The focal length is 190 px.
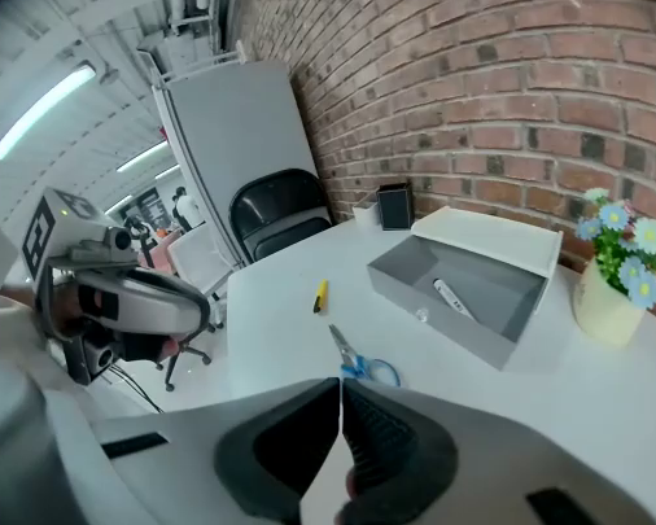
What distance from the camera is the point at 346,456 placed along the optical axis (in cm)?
13.7

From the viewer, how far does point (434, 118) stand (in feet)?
1.269

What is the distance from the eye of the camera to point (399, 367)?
8.09 inches

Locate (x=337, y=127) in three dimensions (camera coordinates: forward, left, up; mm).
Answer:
(737, -31, 558)

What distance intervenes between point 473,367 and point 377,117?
68.9 cm

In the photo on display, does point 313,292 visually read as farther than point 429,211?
No

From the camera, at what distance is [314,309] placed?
1.086ft

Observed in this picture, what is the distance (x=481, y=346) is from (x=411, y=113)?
56.3 cm

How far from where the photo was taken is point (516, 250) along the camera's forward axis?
211 millimetres

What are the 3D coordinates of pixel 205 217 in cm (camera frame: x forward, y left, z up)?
(76.0, 51.4, 19.8)

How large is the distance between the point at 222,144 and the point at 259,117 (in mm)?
196

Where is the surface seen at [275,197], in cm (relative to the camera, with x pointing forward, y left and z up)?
(82.4, 22.6, 27.9)

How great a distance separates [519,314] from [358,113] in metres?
0.735

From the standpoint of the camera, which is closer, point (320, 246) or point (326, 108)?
point (320, 246)

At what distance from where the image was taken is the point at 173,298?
0.113 metres

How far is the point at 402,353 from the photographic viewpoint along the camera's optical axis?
0.725ft

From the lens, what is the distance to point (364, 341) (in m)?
0.256

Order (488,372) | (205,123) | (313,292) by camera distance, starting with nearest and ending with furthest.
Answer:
(488,372) → (313,292) → (205,123)

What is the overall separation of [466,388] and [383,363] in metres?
0.102

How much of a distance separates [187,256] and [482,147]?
5.916 ft

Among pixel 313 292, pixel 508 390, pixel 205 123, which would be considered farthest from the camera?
pixel 205 123

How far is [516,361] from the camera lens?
0.152 metres

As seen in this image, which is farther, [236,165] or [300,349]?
[236,165]
